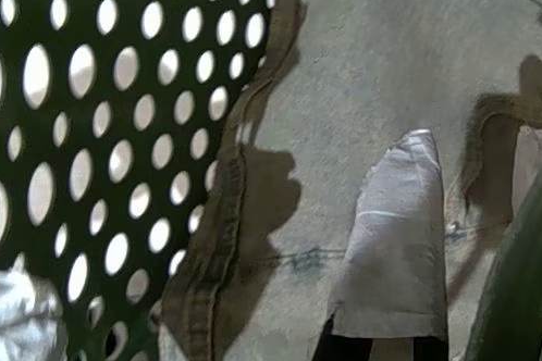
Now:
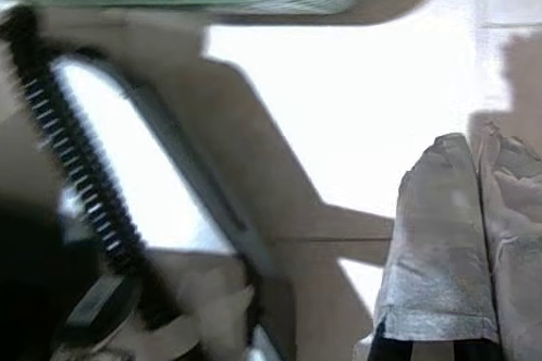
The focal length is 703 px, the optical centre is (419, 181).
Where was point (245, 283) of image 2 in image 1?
out of view
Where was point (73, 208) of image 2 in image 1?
out of view
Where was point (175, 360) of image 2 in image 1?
out of view
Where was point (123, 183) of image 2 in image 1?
out of view
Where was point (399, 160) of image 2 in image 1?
out of view
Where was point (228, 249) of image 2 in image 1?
out of view
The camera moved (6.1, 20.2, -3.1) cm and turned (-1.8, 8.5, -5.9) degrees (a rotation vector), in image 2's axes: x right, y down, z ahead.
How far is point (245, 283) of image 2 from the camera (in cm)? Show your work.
Same point in image 1: out of view, so can't triangulate
Depth by eye ≈ 43.9 cm
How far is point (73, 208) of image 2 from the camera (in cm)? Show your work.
Same point in image 1: out of view, so can't triangulate
Depth by eye ≈ 41.9 cm
